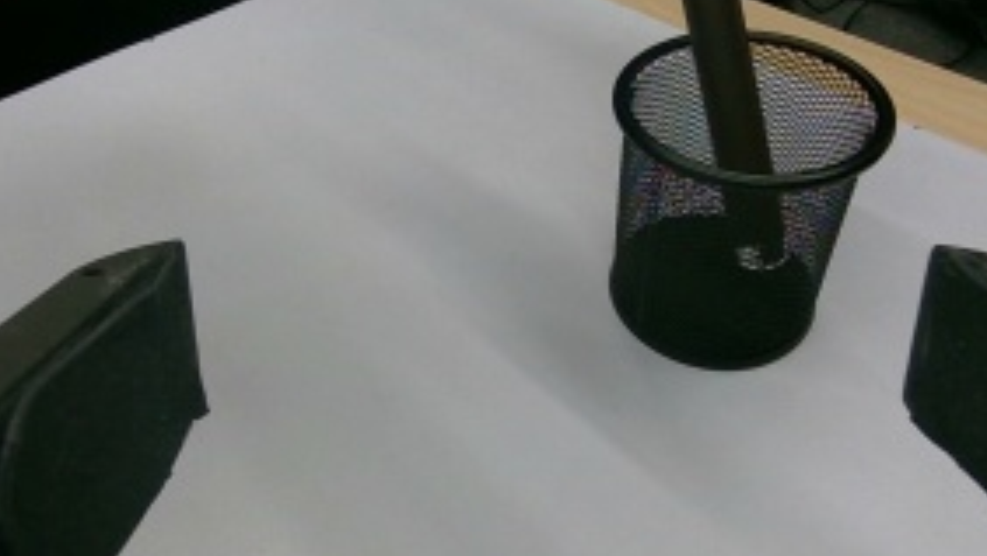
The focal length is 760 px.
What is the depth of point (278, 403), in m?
0.293
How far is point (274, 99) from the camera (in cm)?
44.7
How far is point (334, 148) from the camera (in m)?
0.409
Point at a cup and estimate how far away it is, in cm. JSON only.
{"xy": [715, 281], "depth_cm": 26.3}
